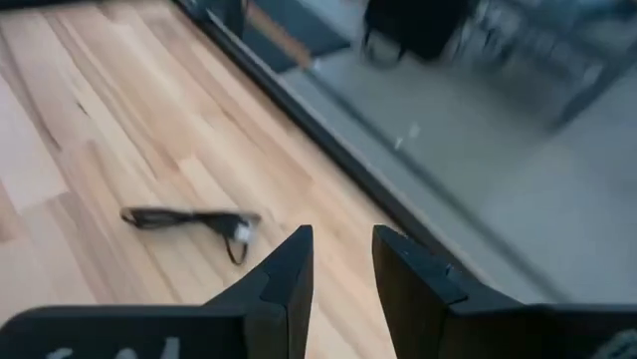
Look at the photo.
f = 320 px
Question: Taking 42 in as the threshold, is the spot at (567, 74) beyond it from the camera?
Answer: Yes

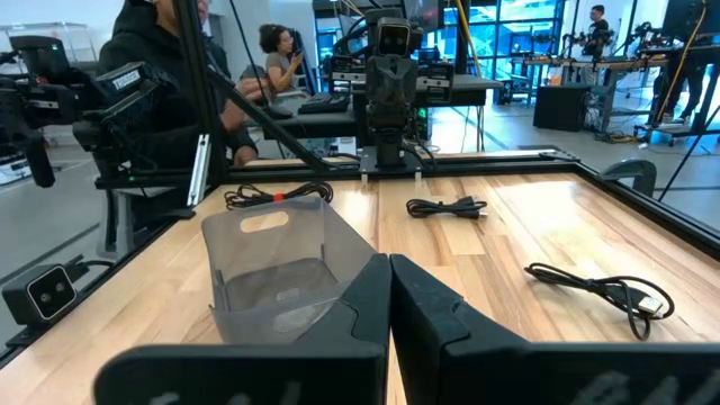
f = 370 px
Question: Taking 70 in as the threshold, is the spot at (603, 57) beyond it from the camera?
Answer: Yes

